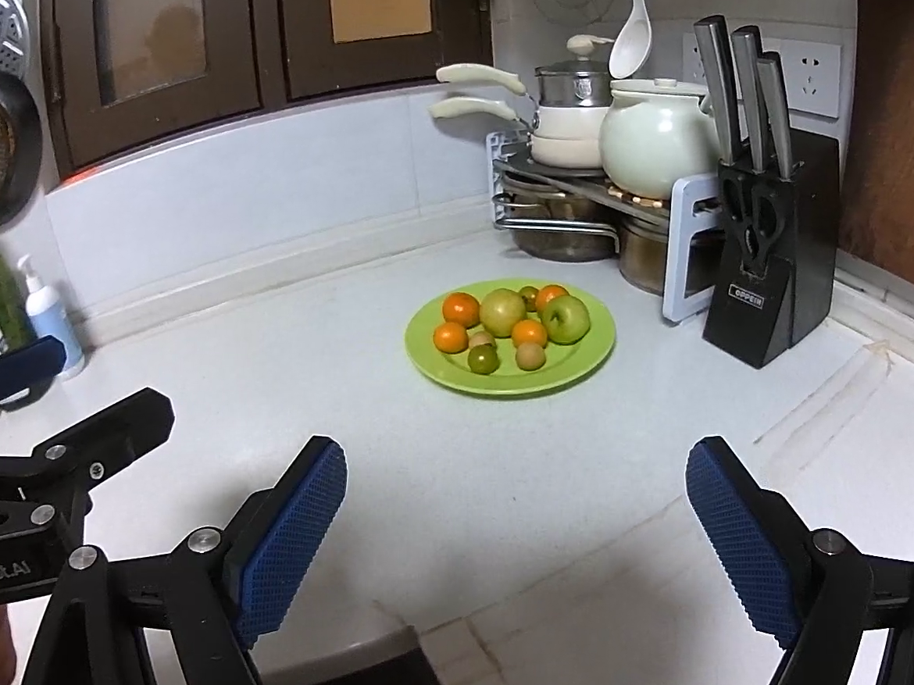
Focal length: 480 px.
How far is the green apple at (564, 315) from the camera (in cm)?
49.0
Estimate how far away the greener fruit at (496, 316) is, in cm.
52.0
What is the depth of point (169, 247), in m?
0.569
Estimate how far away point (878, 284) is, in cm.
46.5
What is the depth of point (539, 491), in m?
0.339
